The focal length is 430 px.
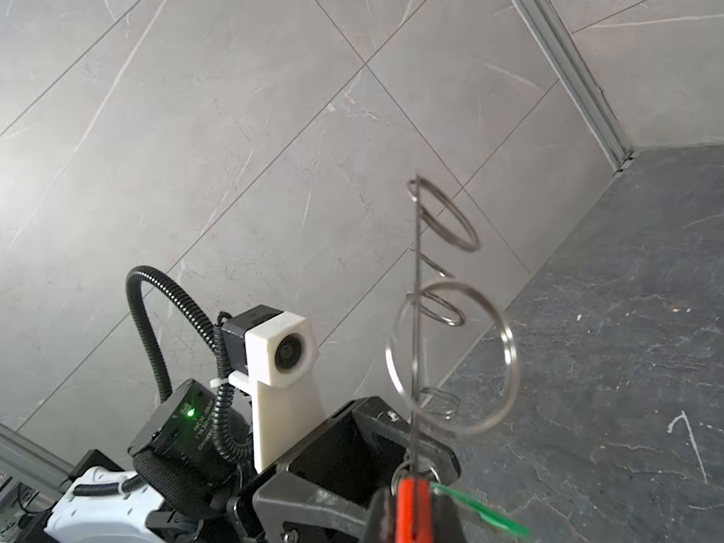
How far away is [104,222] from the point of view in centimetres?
67.4

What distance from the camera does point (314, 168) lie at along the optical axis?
28.14 inches

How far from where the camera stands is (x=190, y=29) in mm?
651

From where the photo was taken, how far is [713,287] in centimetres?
44.9

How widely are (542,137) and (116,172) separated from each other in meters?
0.70

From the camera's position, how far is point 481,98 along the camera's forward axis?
2.442 feet

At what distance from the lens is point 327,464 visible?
26.4cm

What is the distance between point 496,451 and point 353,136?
496 millimetres

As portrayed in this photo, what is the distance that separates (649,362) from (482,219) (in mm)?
392

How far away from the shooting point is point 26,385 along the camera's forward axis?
69.3 centimetres

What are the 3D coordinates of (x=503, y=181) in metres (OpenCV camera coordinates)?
(0.266, -0.156, 0.777)

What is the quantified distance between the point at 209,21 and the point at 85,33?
155 millimetres

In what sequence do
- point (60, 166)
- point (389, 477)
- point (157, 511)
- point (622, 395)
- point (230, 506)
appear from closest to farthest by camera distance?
point (230, 506) < point (389, 477) < point (157, 511) < point (622, 395) < point (60, 166)

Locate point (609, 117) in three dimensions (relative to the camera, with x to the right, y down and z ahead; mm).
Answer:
(471, -274, 763)

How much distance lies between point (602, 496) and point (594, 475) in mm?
24

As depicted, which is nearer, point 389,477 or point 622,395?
point 389,477

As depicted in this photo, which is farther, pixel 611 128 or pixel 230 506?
pixel 611 128

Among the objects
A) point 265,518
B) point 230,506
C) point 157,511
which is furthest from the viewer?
point 157,511

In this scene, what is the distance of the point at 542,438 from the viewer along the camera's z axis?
50.2cm

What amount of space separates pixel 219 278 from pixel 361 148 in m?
0.30

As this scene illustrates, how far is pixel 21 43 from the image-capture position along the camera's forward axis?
2.034ft

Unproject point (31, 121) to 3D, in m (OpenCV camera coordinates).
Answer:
(-0.431, -0.188, 0.637)

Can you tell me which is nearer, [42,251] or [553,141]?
[42,251]
